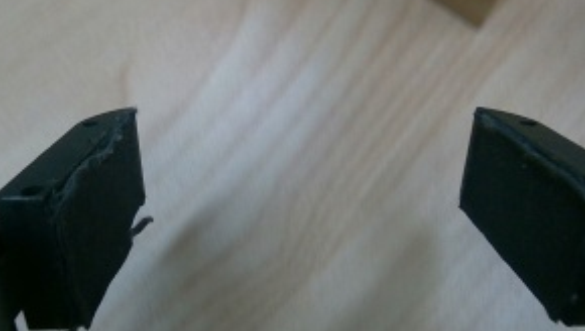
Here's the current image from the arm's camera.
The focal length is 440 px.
The point at x=382, y=309 vs the point at x=376, y=63: is the first one nearer the camera?
Yes
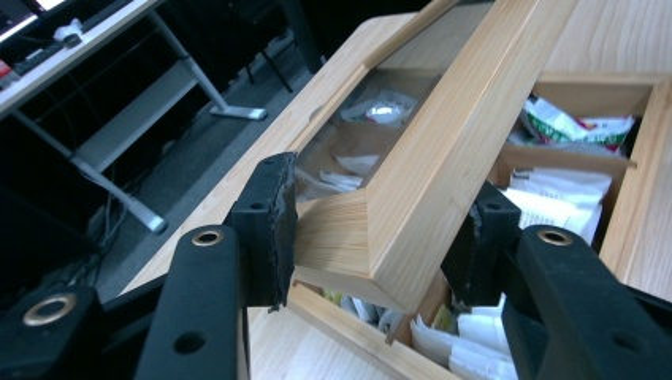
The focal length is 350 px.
The point at x=462, y=192 vs the point at x=344, y=102: is the first one nearer the camera?
Yes
